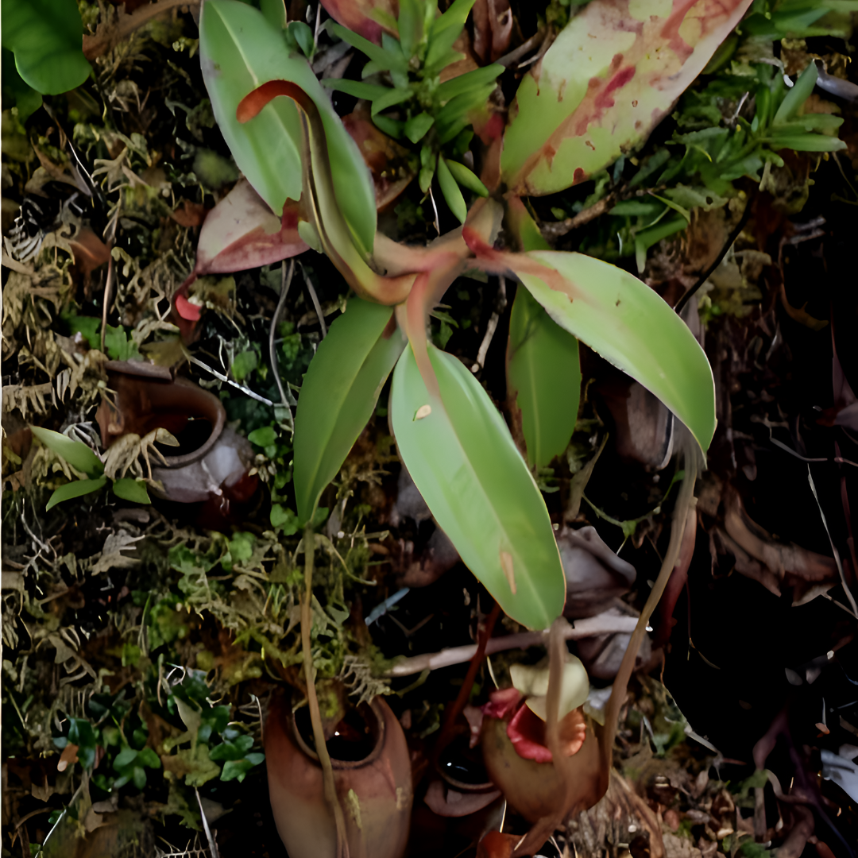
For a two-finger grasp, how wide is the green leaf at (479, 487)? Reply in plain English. It's about 4.8 centimetres across.
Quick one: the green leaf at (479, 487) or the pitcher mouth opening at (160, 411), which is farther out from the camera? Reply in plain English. That's the pitcher mouth opening.
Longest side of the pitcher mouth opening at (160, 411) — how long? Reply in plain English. Roughly 6.4 centimetres.
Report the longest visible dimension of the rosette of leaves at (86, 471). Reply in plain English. Looks like 7.4 centimetres.
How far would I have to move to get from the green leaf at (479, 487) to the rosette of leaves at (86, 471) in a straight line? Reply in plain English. Roughly 21.3 centimetres in a straight line.
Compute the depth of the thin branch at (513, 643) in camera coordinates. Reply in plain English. Its depth is about 45.7 centimetres.
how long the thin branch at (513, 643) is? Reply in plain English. Roughly 13.9 centimetres.
